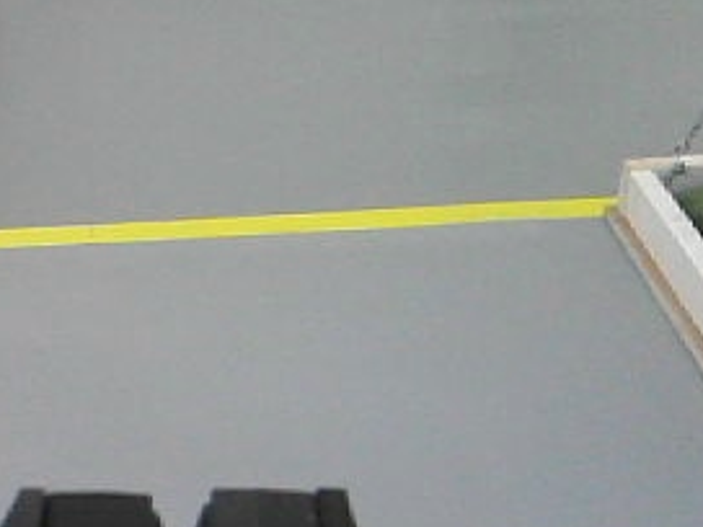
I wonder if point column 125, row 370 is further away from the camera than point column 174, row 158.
No
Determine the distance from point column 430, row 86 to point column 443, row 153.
0.8 ft
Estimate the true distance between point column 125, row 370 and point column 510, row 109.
3.1 ft
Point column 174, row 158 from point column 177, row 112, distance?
0.6 ft
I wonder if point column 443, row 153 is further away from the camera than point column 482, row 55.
No
